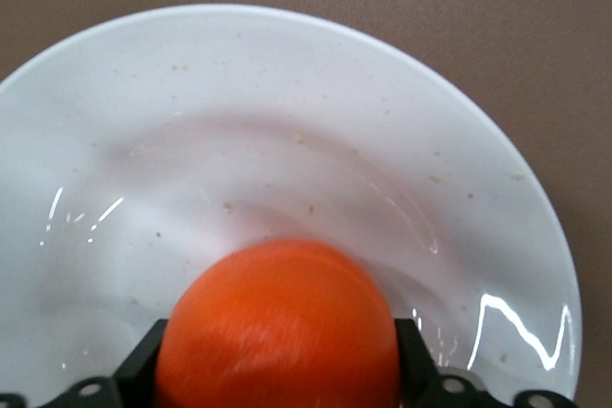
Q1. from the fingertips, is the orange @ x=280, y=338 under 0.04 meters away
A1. No.

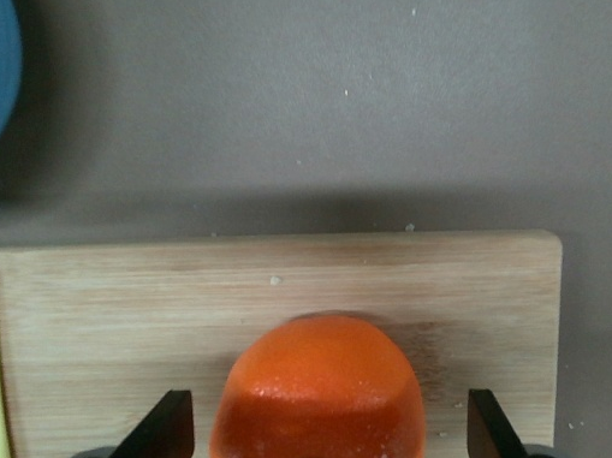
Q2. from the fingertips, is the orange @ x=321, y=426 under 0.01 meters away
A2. No.

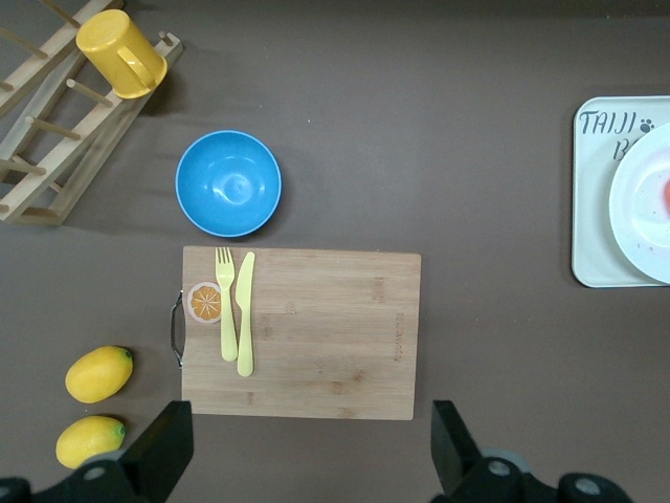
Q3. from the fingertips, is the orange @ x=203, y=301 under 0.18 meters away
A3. No.

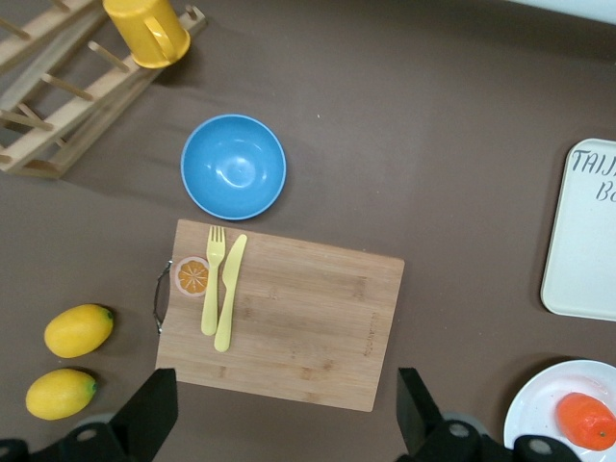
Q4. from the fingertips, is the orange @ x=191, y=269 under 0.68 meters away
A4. Yes.

